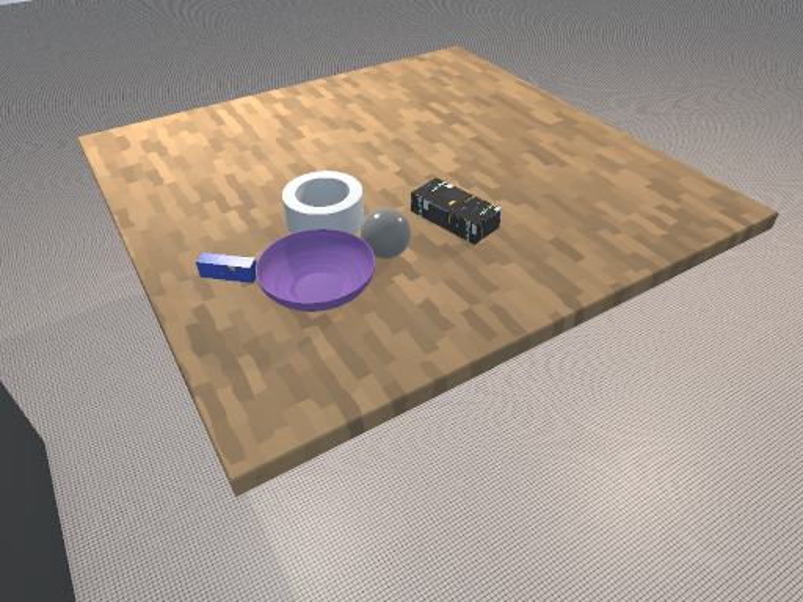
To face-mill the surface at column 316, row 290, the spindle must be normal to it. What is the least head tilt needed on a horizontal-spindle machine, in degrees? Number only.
90
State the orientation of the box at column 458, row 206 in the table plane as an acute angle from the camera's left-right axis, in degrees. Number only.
44
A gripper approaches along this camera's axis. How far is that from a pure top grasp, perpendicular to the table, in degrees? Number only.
48
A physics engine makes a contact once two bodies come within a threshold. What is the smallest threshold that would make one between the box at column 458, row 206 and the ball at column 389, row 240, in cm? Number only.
6.2
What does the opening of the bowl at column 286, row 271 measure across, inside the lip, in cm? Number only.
14.1
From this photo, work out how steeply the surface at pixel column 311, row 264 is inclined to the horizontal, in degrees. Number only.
26
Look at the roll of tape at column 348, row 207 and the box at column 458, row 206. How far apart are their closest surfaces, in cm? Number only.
6.9
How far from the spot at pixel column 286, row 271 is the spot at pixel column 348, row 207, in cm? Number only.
12.4
